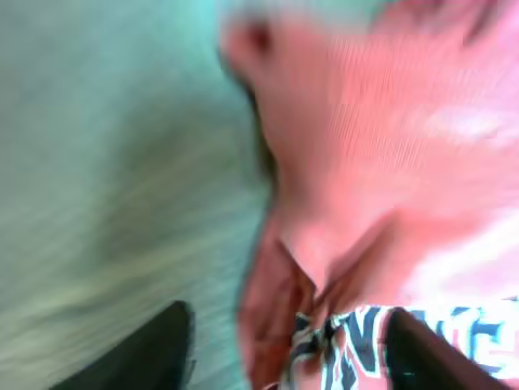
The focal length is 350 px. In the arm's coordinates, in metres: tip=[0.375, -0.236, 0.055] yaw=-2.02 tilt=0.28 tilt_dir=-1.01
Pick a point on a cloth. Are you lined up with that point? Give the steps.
Cloth: at (456, 74)
Going straight down, the gripper lands at: (267, 240)
Error right in the image ~ 0.073 m
Error up in the image ~ 0.071 m
Image right, in the arm's axes = (cos(yaw), sin(yaw)) = (cos(-2.02), sin(-2.02)) = (-0.434, -0.901)
Image up, in the arm's axes = (-sin(yaw), cos(yaw)) = (0.901, -0.434)
Move = error right * image right + error up * image up = 0.073 * (-0.434, -0.901) + 0.071 * (0.901, -0.434) = (0.032, -0.097) m
New position = tip + move = (0.375, -0.236) + (0.032, -0.097) = (0.407, -0.333) m
Distance to move = sqrt(0.032**2 + (-0.097)**2) = 0.102 m
Lined up (within 0.02 m)? 0.102 >= 0.02, so no
